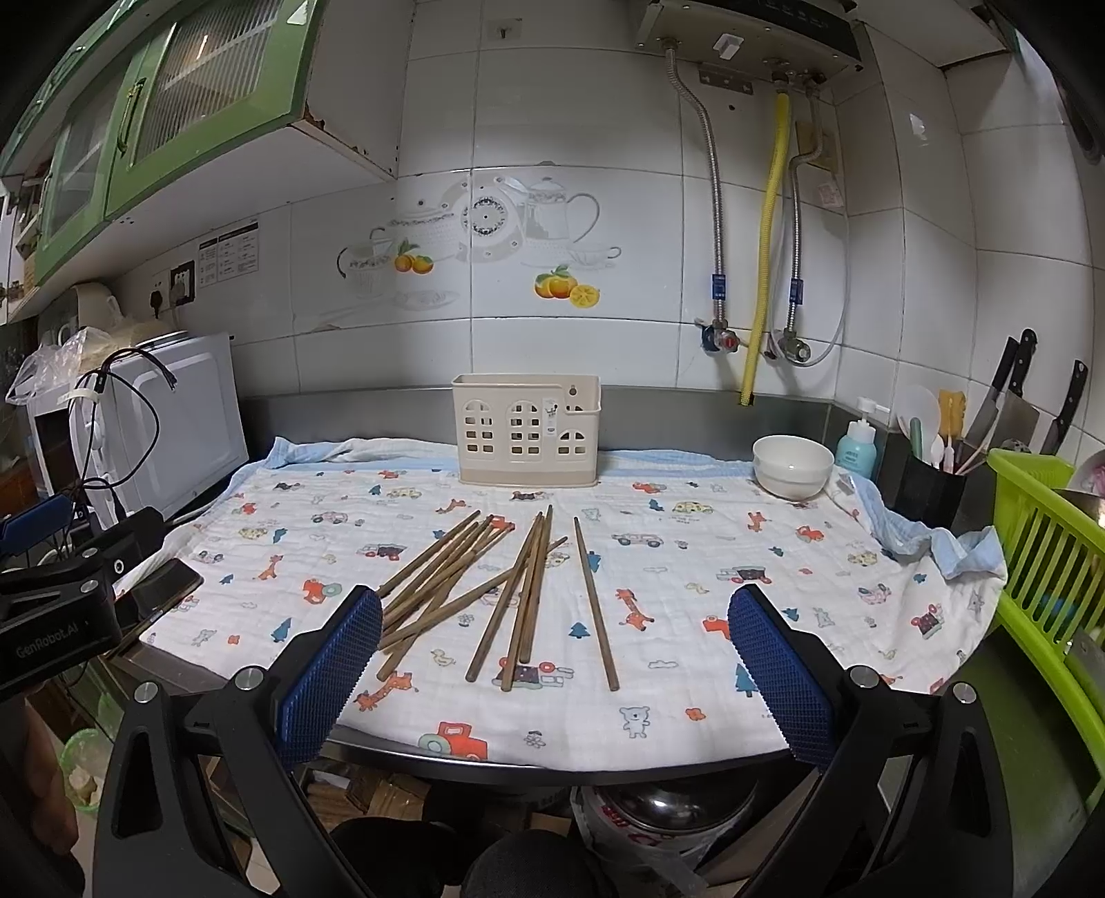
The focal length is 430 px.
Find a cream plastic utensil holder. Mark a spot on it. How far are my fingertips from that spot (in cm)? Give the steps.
Where the fingertips would meet: pixel (554, 587), depth ~ 12.9 cm
Cream plastic utensil holder: pixel (523, 428), depth ~ 55.2 cm
Ahead = object depth - fingertip depth = 55.2 - 12.9 = 42.3 cm
Right of the fingertips ~ -3.7 cm
Down from the fingertips ~ -9.0 cm
Total distance = sqrt(ahead**2 + right**2 + down**2) = sqrt(42.3**2 + (-3.7)**2 + (-9.0)**2) = 43.4 cm
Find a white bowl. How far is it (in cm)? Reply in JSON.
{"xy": [784, 469], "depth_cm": 52.0}
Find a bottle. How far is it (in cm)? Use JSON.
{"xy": [857, 453], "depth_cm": 51.5}
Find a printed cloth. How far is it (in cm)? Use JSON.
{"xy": [677, 528], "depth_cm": 48.1}
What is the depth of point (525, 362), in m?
0.661
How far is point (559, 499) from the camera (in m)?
0.545
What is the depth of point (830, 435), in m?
0.651
